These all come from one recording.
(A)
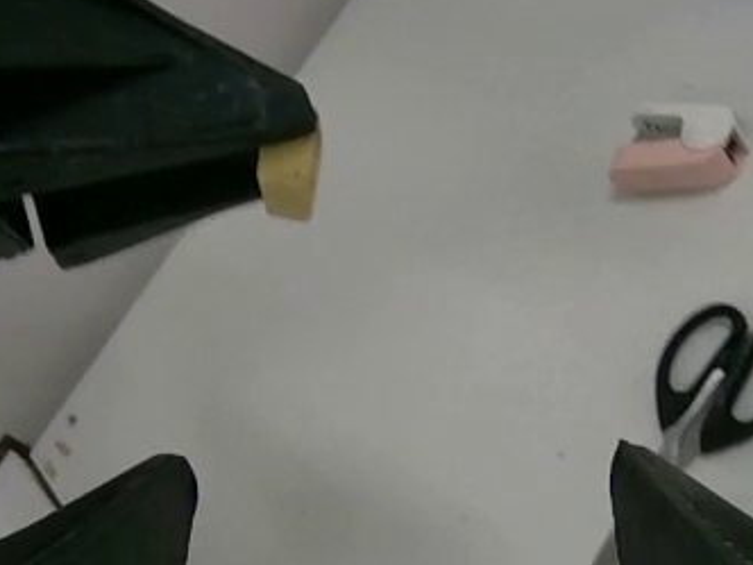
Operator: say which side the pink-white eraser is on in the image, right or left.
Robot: right
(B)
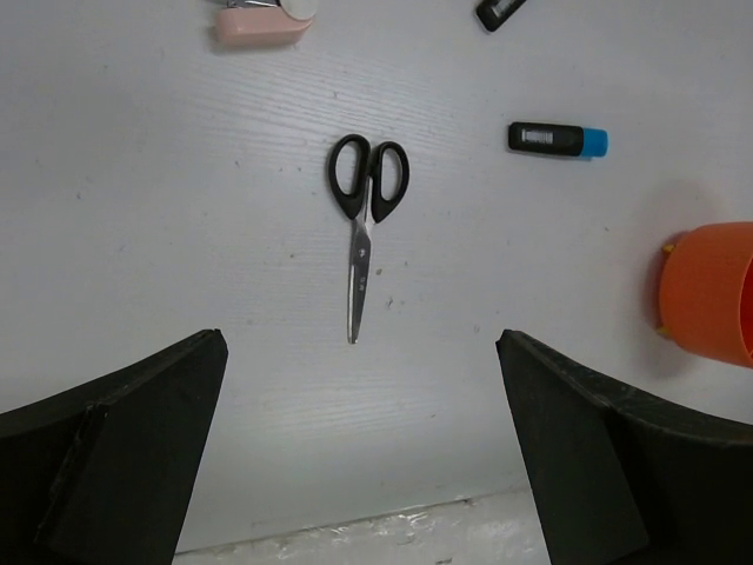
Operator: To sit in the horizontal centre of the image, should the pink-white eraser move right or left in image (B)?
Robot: right
